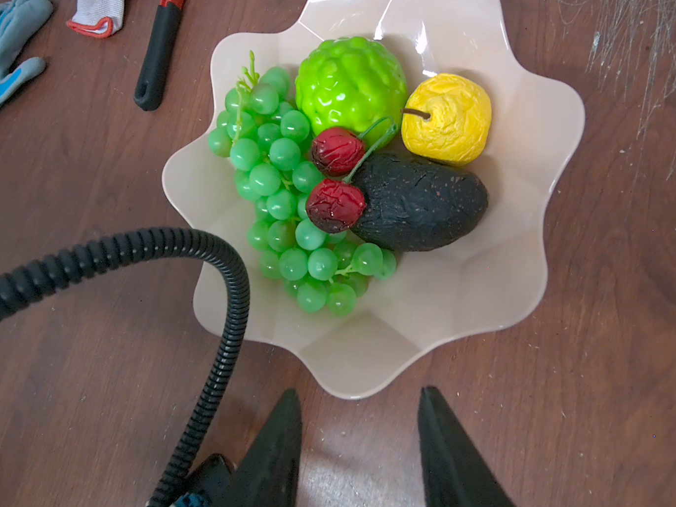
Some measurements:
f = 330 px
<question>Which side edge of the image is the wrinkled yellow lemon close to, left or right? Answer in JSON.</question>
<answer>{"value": "right"}</answer>
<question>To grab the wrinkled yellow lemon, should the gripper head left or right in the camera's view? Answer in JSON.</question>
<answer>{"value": "right"}</answer>
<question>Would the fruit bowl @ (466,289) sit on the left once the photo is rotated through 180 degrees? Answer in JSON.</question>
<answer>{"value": "yes"}</answer>
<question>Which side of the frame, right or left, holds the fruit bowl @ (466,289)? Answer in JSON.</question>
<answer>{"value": "right"}</answer>
